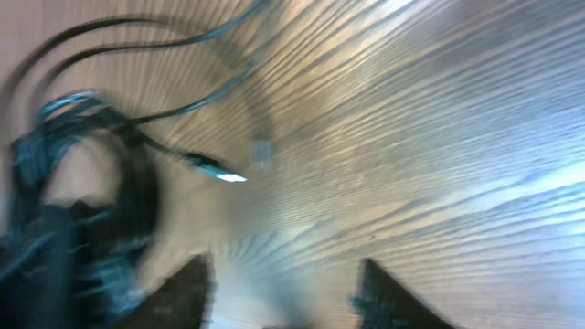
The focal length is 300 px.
Q: In gripper-forward terms, how far away is the small plug from the tips?
A: 24 cm
Q: How far across, left or right, is the small plug from the jaws?
A: left 10 cm
